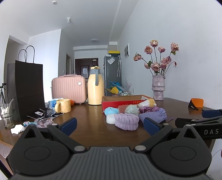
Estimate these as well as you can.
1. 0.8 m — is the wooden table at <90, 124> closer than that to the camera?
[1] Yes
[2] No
1
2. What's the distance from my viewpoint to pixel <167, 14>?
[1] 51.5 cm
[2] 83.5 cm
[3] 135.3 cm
2
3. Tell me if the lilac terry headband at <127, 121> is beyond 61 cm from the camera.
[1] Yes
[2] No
2
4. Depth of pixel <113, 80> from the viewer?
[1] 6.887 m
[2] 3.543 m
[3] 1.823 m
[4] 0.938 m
2
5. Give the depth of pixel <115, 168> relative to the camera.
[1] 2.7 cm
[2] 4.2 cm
2
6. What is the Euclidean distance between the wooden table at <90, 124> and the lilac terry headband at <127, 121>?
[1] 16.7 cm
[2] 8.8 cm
1
